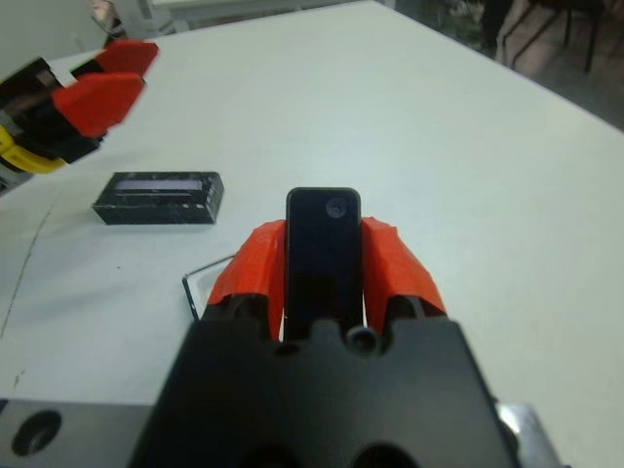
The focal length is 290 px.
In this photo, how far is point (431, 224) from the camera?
29.6cm

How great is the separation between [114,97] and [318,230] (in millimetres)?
185

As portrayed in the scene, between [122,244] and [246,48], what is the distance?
1.627 feet

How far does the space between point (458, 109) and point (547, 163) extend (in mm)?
148

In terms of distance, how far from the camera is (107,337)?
223 millimetres

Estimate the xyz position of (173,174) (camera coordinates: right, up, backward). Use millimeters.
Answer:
(-153, 81, -299)

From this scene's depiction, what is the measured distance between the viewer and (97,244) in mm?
277

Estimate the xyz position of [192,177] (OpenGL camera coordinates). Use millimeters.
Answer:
(-130, 76, -294)

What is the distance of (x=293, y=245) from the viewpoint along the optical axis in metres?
0.11

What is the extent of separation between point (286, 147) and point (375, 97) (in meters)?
0.19

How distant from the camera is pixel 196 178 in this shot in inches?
11.58

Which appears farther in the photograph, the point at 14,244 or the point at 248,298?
the point at 14,244

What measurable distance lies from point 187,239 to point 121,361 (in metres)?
0.12

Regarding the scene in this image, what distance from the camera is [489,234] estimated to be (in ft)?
0.95

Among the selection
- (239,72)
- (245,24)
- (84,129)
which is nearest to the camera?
(84,129)

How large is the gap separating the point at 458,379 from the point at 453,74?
0.60 metres

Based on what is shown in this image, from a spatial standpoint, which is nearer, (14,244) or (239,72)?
(14,244)

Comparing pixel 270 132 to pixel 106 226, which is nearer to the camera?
pixel 106 226

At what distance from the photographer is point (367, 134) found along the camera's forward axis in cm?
39.2

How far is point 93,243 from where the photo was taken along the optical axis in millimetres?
277

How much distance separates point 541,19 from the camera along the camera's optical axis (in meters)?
2.42

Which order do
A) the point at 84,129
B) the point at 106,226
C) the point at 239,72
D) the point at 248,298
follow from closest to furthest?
the point at 248,298 < the point at 84,129 < the point at 106,226 < the point at 239,72

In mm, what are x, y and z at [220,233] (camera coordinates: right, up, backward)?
(-99, 19, -287)
